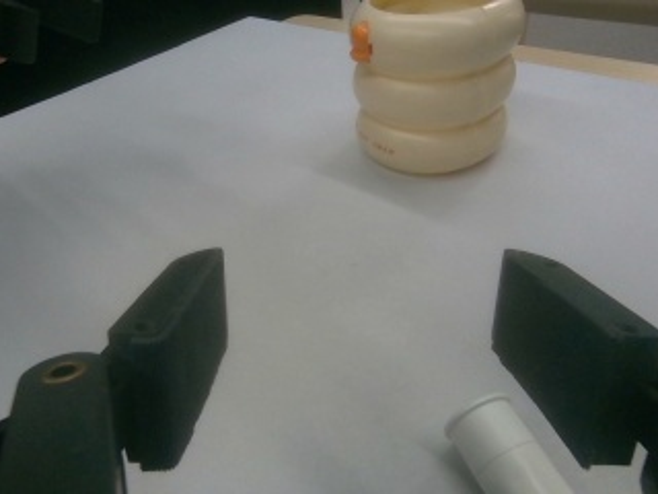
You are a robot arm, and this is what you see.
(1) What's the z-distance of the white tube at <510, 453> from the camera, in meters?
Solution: 0.142 m
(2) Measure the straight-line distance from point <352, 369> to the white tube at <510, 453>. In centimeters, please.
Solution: 7.6 cm
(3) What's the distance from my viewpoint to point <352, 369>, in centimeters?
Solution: 20.1 cm
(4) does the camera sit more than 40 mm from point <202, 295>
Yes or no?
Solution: yes
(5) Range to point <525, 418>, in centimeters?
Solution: 17.7 cm
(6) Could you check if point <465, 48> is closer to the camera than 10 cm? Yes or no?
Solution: no
